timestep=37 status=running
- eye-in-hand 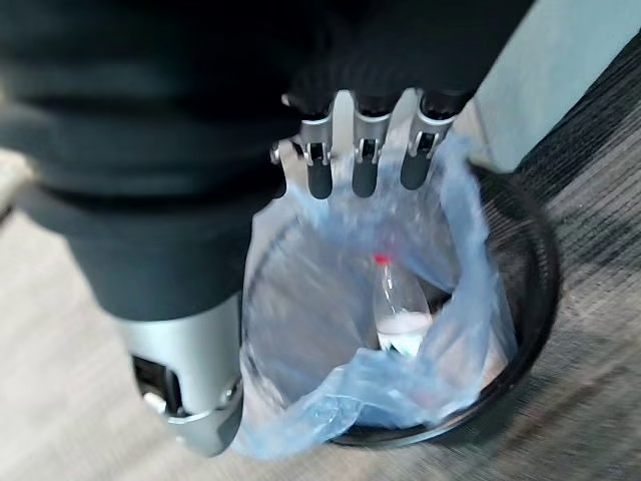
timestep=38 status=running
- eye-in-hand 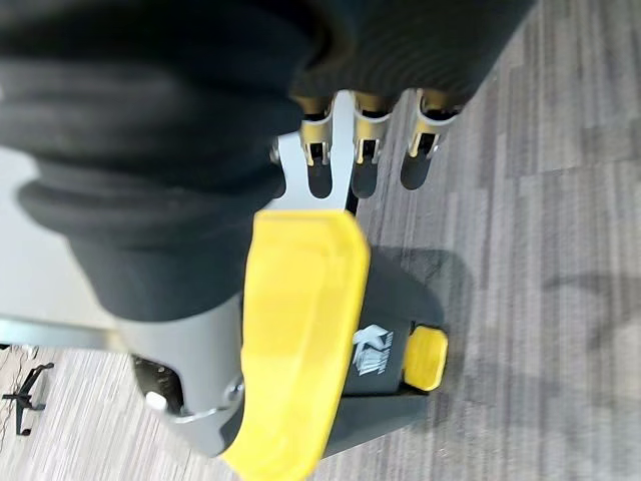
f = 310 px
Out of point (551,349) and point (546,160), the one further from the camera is point (546,160).
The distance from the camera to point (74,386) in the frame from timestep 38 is 144 cm.
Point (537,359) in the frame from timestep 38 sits 51 cm from the camera.
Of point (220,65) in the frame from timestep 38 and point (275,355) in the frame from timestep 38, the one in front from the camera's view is point (220,65) in the frame from timestep 38.
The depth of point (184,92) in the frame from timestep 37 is 7 cm.
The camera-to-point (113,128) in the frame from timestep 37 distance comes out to 7 cm.
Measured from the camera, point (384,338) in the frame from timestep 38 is 50 cm away.
